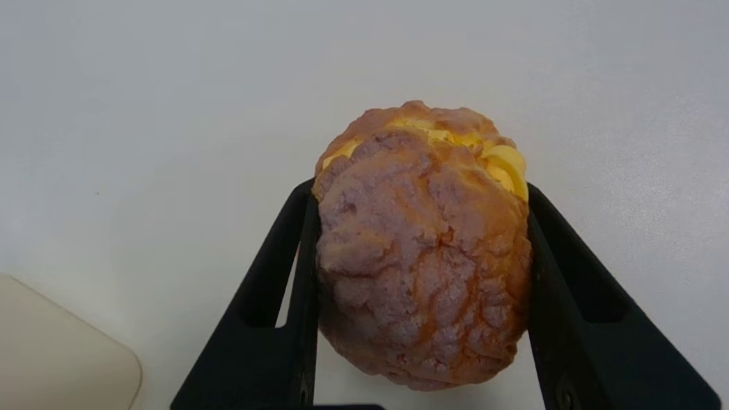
Q: how much further is the surface at (168, 139) than the surface at (654, 332) from the cam
A: 11.5 cm
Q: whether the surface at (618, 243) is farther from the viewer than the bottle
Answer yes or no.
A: bottle not found
Q: Estimate, in the real 3D scene, the distance from the surface at (609, 390) to the surface at (421, 161).
A: 6.1 cm
Q: Where in the image do you see the bun, and how far from the camera (in cm)?
A: (422, 244), 9.8 cm
